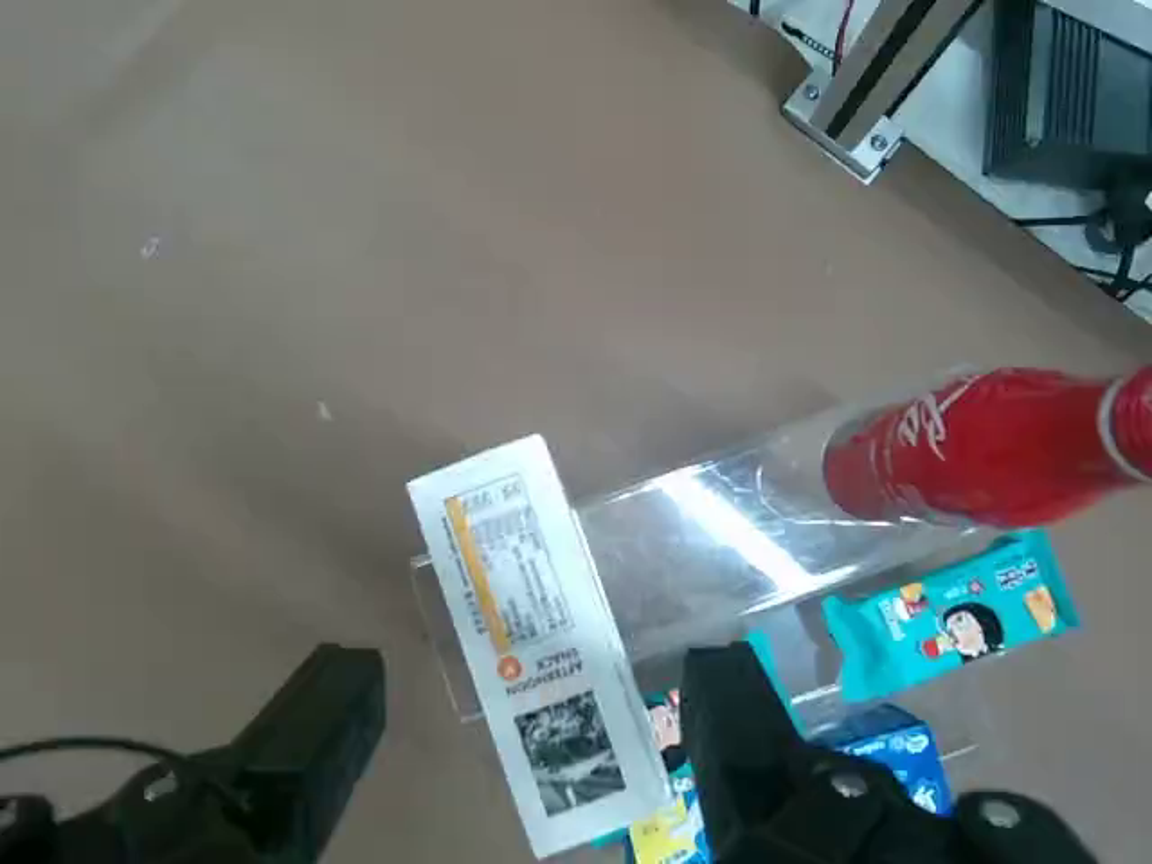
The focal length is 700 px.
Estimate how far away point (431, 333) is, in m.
0.485
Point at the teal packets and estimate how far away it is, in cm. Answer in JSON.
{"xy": [951, 618], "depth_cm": 34.3}
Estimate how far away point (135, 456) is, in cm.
47.7
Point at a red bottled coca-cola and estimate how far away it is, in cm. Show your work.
Position in the image: (981, 450)
Endpoints: (985, 373), (987, 524)
Size in pixels = √((987 − 985)² + (524 − 373)²) = 151 px
Real size ≈ 4.7 cm
Distance from the camera = focal length × real size / size in pixels = 700 × 4.7 / 151 = 21.8 cm
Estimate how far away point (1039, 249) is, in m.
0.493
